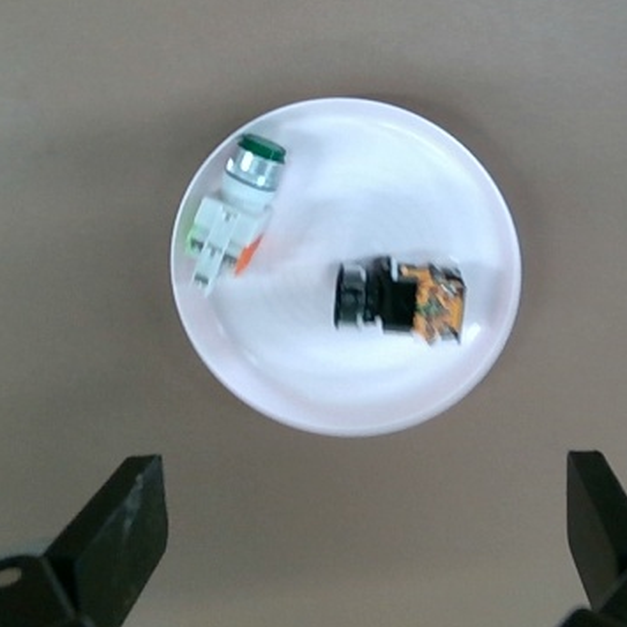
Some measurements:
Is the gripper pointing at the orange switch at pixel (400, 299) tightly enough, meaning within 0.02m?
=> Yep
Is the gripper pointing at the small green-and-white component at pixel (232, 212) tightly enough, meaning within 0.05m?
=> Nope
Is the gripper pointing at the small pink plate at pixel (355, 398) tightly enough, meaning within 0.05m?
=> Nope
What's the forward offset of the orange switch at pixel (400, 299) from the fingertips along the tool axis in m? Number only.
=> 0.19
What forward distance along the tool axis separates the fingertips from the small pink plate at pixel (355, 398) in m? Number only.
=> 0.22
